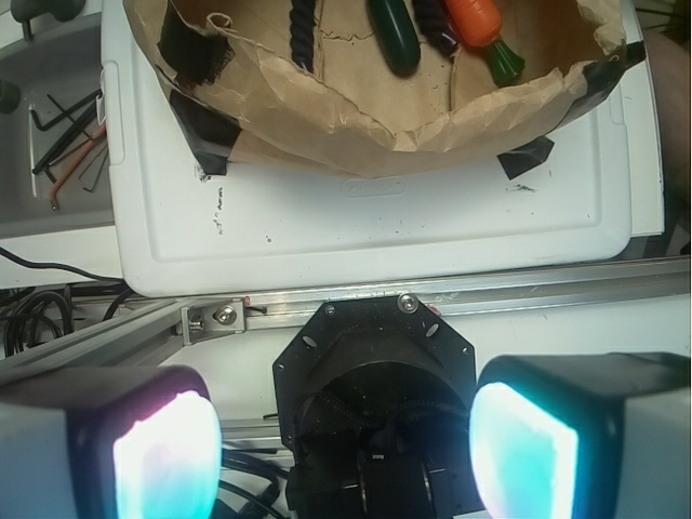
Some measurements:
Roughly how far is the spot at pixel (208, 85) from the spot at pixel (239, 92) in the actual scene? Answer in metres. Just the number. 0.016
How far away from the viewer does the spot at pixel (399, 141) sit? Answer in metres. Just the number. 0.148
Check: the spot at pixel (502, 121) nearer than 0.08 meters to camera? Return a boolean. False
